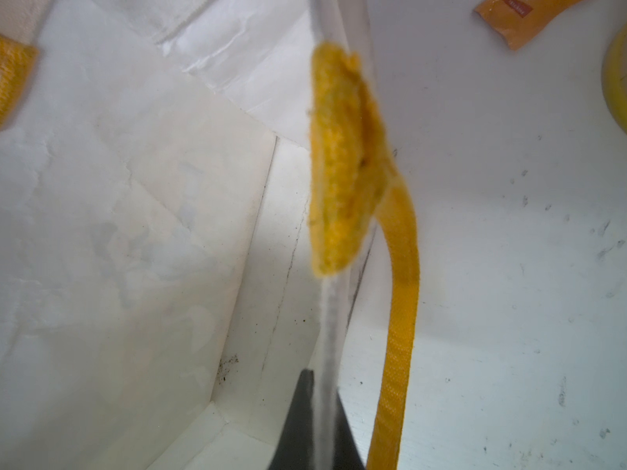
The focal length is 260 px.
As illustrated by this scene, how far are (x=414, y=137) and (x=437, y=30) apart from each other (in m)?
0.117

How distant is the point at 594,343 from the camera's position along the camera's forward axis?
0.706 ft

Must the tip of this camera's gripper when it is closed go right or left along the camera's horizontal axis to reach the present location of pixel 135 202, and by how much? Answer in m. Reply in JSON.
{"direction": "left", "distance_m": 0.132}

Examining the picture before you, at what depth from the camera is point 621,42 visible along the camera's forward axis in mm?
232

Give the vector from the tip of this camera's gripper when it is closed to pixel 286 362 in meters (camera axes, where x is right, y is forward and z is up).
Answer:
(-0.028, 0.178, -0.072)

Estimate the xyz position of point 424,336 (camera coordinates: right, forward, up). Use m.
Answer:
(0.104, 0.247, -0.088)

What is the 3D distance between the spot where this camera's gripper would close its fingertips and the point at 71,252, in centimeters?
18.1

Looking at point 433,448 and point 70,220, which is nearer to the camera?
point 70,220

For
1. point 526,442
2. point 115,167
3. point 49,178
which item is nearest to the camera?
point 49,178

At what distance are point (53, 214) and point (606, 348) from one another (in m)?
0.408

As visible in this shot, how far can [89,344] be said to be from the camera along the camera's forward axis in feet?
0.620

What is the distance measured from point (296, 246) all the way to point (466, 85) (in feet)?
0.771

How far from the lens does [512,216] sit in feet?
0.796

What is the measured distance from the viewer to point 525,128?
250 millimetres

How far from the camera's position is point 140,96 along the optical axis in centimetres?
16.3

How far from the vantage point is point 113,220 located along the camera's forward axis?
0.615 ft

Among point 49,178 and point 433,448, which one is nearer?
point 49,178

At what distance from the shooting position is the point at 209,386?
0.283 m

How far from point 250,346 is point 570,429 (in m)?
0.284

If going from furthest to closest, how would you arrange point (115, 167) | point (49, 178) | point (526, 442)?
1. point (526, 442)
2. point (115, 167)
3. point (49, 178)

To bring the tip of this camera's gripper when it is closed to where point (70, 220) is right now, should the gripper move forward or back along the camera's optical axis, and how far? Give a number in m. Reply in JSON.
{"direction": "forward", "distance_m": 0.072}

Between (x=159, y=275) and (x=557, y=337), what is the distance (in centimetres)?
34.0

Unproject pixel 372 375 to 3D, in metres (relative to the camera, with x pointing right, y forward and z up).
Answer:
(0.057, 0.253, -0.125)

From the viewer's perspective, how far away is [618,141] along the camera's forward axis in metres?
0.229

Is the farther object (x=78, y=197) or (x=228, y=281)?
(x=228, y=281)

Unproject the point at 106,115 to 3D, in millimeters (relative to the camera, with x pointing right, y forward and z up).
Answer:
(-125, 158, 68)

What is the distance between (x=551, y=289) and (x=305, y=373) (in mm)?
250
